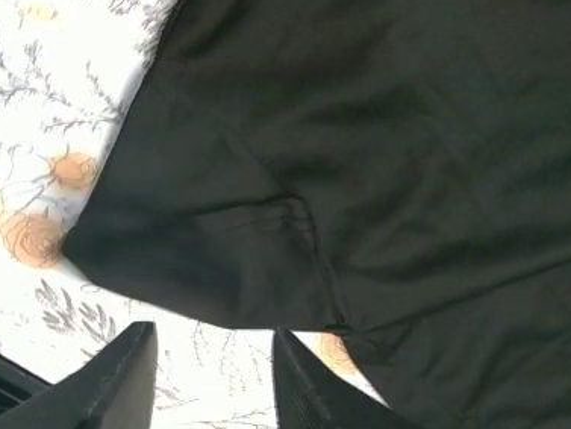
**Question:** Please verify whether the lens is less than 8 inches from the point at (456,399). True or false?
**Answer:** False

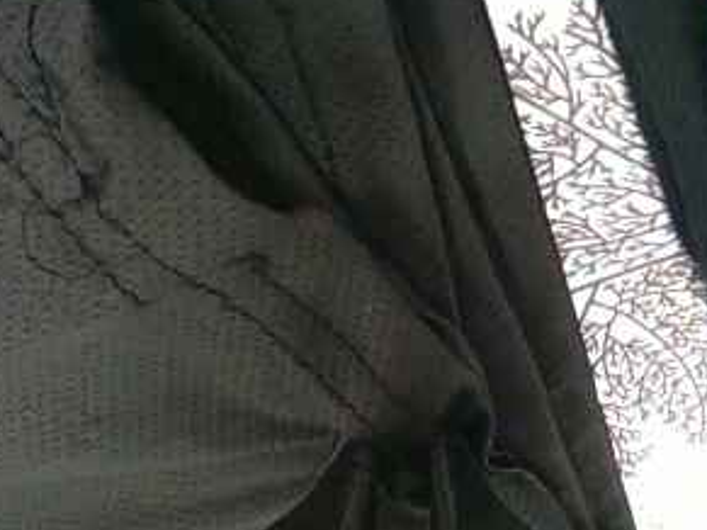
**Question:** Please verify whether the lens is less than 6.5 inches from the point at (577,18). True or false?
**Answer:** True

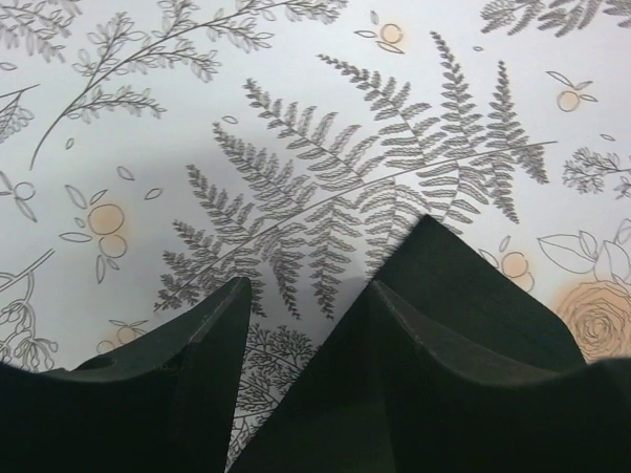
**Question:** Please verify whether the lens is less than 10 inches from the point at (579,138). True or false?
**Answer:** True

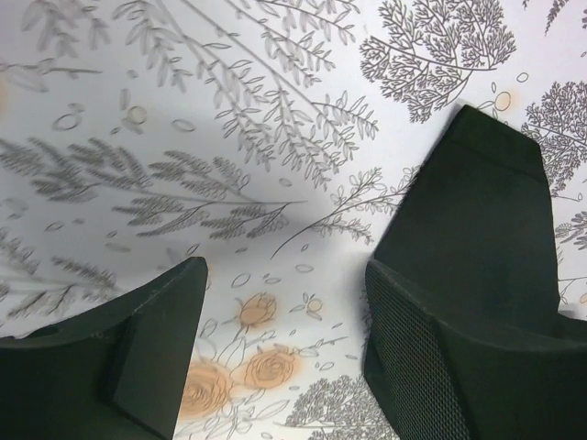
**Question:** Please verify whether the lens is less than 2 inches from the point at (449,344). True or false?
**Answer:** False

